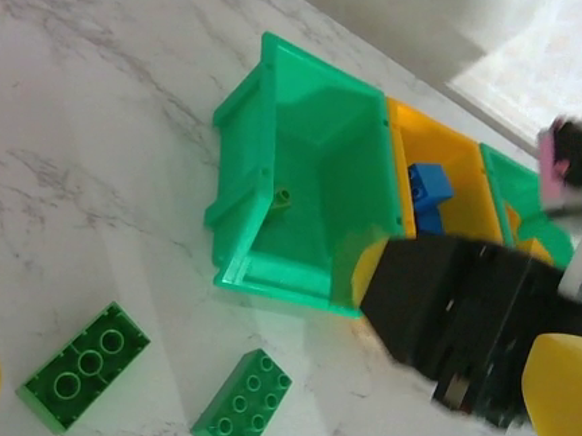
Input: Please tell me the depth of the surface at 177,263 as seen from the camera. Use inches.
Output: 13.7
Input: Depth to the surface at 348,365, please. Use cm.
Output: 40.2
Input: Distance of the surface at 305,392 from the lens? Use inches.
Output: 14.5
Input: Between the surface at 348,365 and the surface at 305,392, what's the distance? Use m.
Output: 0.048
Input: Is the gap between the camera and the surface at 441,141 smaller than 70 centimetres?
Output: yes
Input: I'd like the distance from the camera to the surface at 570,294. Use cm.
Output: 20.0
